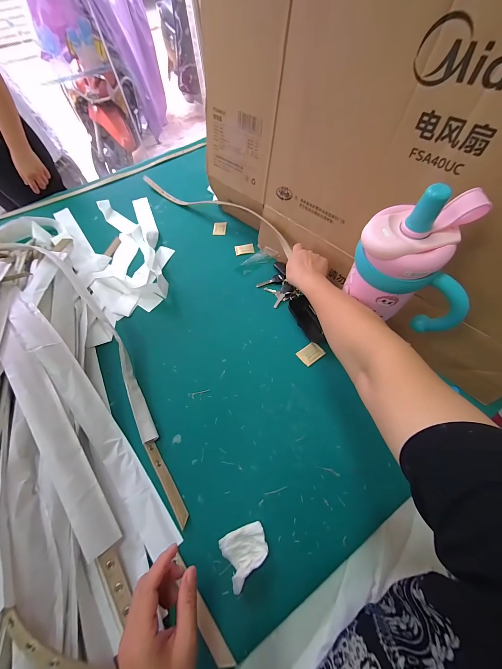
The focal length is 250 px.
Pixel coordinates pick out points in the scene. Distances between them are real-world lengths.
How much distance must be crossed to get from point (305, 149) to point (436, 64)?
20.7 centimetres

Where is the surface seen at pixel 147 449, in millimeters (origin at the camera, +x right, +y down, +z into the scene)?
(-172, 191, 423)

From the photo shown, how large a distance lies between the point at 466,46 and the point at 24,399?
2.382 ft

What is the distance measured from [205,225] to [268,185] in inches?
9.69

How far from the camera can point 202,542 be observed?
0.37 metres

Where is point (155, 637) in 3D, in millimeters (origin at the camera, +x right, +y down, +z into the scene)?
(-88, 277, 232)

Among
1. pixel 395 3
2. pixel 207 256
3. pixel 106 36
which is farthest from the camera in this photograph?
pixel 106 36

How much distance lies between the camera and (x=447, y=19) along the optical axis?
282mm

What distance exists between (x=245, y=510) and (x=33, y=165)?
1.25 metres

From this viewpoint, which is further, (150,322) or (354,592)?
(150,322)

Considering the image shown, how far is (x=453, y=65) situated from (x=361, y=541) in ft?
2.02

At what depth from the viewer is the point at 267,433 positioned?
0.44 m

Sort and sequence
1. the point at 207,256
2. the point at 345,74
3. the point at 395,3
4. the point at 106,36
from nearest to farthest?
the point at 395,3, the point at 345,74, the point at 207,256, the point at 106,36

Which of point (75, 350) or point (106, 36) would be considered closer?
point (75, 350)

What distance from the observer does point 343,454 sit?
0.41 meters

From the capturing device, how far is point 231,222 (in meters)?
0.73

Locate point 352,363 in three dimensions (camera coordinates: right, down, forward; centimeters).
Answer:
(12.5, 3.5, 31.2)

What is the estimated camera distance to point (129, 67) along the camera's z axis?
192.2 cm

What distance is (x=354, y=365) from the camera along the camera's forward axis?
312 mm

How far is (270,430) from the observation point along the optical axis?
43.9cm

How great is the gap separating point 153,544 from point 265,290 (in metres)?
0.50

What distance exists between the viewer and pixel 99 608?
310 millimetres

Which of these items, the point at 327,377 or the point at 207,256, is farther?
the point at 207,256
